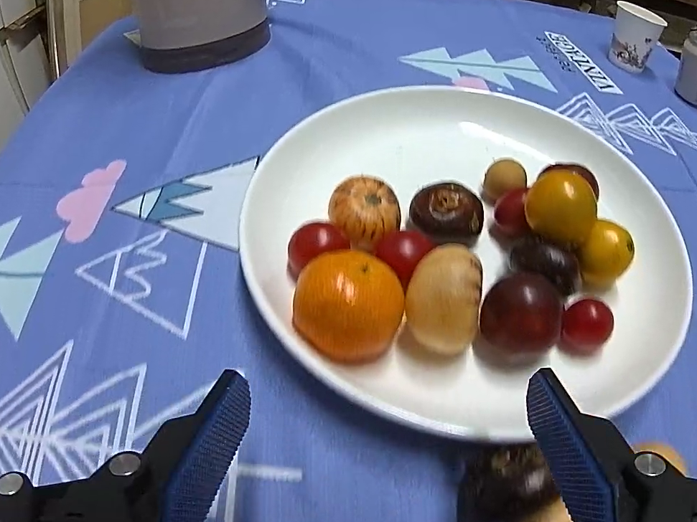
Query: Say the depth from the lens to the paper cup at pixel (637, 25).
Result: about 43.9 centimeters
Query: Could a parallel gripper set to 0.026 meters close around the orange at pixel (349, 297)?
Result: nope
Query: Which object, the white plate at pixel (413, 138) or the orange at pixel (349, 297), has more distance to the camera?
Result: the white plate
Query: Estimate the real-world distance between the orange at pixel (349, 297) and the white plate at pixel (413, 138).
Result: about 17.5 centimeters
